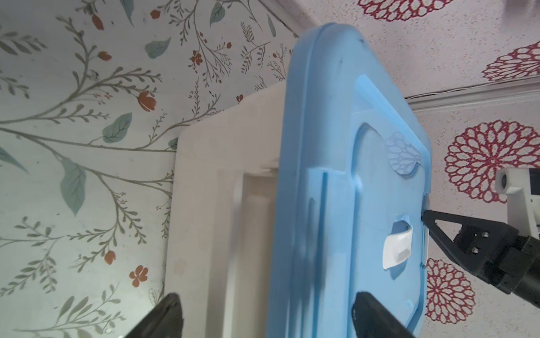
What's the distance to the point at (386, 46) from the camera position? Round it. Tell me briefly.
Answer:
That's 0.49 meters.
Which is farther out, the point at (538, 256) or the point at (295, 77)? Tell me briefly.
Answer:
The point at (538, 256), it's more distant.
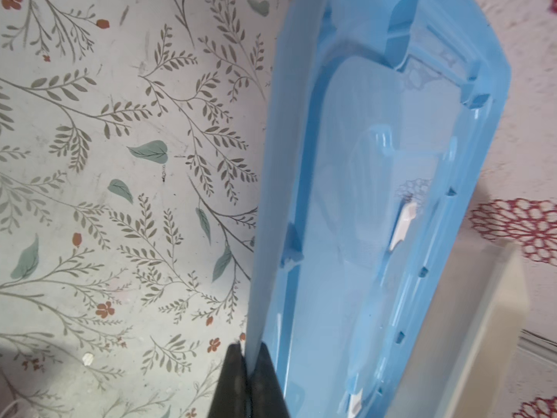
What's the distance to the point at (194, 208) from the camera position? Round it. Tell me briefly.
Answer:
That's 0.24 meters.
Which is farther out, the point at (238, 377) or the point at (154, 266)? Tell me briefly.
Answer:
The point at (154, 266), it's more distant.
